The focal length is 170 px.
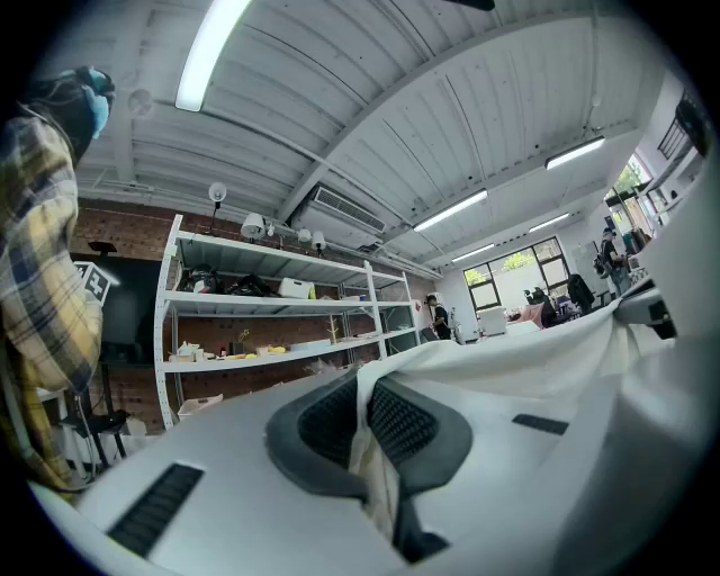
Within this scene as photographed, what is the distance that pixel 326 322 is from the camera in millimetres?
2218

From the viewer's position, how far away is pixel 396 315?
2923 mm

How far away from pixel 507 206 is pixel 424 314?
10.950 feet

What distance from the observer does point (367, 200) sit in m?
2.258

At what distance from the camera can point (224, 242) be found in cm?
99.3

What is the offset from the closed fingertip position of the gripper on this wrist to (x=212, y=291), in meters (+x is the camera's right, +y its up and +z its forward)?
(-1.016, 0.021, 0.824)

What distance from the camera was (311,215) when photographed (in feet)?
6.270

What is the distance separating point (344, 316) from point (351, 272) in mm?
667

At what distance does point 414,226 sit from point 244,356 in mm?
2559

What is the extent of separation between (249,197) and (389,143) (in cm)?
174.8

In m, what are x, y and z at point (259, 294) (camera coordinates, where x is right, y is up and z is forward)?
(-0.701, -0.049, 1.070)

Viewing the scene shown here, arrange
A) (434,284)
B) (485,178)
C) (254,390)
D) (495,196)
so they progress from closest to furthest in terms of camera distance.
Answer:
(254,390) → (485,178) → (495,196) → (434,284)

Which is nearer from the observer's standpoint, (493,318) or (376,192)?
(493,318)

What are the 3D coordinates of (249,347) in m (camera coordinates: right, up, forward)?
(-1.094, -0.590, 1.440)

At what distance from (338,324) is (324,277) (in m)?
0.703

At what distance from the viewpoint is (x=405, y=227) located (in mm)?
2384

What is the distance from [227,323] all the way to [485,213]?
4485mm

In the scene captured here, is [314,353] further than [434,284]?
No

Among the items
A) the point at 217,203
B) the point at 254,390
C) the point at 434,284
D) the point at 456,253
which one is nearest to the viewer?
the point at 217,203

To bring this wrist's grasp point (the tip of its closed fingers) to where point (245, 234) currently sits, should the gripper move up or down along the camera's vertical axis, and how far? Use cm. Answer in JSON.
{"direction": "up", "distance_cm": 50.9}

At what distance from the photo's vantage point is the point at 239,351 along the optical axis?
0.999 metres

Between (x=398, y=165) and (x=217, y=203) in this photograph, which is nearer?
(x=217, y=203)

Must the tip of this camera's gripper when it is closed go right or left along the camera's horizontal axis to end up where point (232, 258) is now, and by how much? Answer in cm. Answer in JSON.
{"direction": "left", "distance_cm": 109.1}

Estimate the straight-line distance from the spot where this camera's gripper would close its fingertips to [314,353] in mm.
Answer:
1312

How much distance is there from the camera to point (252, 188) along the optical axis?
5.337ft

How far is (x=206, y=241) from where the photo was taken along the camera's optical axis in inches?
35.42

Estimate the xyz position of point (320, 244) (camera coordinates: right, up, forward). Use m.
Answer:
(-0.439, 0.459, 1.771)
